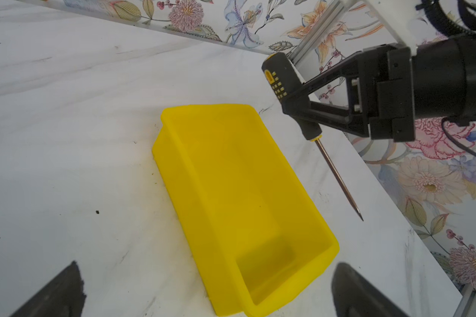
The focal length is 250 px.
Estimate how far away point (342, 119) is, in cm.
22.4
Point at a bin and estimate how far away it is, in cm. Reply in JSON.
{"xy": [186, 196], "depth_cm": 29.4}
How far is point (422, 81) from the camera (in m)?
0.18
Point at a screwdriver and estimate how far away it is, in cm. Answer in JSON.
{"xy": [311, 134], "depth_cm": 25.4}
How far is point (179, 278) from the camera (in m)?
0.28
